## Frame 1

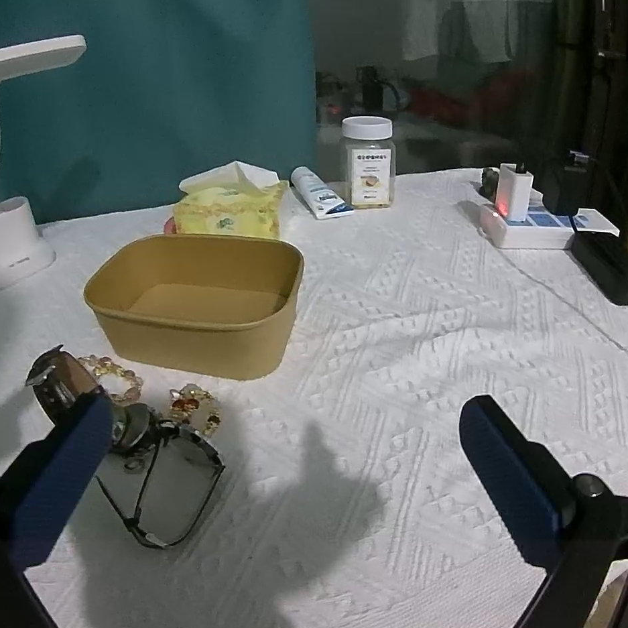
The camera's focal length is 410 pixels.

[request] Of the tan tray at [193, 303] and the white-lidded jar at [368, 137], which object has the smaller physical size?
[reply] white-lidded jar
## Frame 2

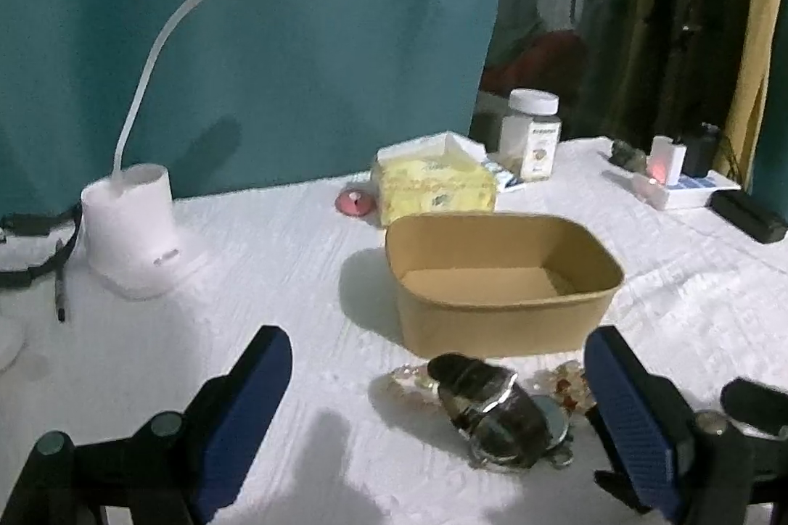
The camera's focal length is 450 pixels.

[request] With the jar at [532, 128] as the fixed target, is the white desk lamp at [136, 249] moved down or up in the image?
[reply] up
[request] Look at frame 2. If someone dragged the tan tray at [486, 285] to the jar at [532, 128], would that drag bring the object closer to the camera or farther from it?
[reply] farther
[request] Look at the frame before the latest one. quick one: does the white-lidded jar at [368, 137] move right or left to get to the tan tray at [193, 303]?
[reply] left
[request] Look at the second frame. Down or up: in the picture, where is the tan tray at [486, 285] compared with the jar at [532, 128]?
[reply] down
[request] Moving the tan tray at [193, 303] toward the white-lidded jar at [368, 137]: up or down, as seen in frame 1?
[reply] up
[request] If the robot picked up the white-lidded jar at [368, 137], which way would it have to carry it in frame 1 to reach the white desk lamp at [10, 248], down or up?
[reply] down
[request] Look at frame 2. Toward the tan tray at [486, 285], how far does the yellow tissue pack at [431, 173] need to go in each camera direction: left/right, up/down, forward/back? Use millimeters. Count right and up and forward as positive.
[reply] (+47, -99, -85)
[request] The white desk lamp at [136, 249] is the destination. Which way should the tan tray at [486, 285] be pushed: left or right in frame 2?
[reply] left
